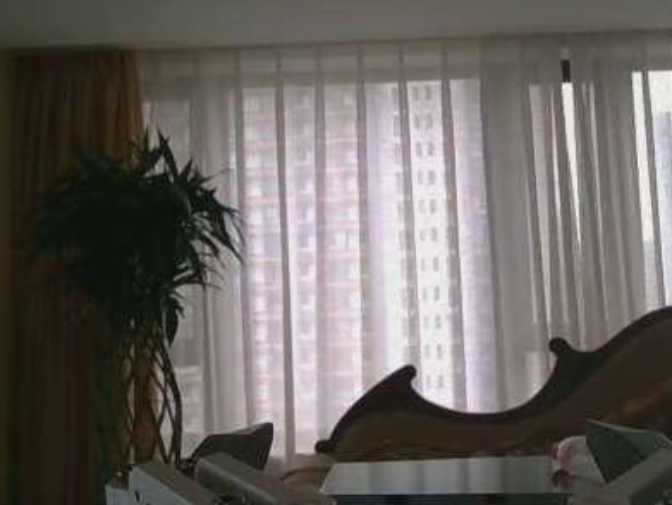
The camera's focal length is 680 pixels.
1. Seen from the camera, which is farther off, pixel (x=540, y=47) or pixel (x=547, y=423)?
That's pixel (x=540, y=47).
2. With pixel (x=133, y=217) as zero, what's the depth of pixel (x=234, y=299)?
My estimate is 2.5 feet.
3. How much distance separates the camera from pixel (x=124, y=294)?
7.8 feet from the camera.
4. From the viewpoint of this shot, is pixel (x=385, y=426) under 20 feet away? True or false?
True
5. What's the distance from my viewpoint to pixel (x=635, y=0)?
It's about 8.5 feet away.
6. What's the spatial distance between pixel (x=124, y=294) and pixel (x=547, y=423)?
The distance is about 5.0 feet.
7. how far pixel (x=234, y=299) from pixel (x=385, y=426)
It's about 3.5 feet.
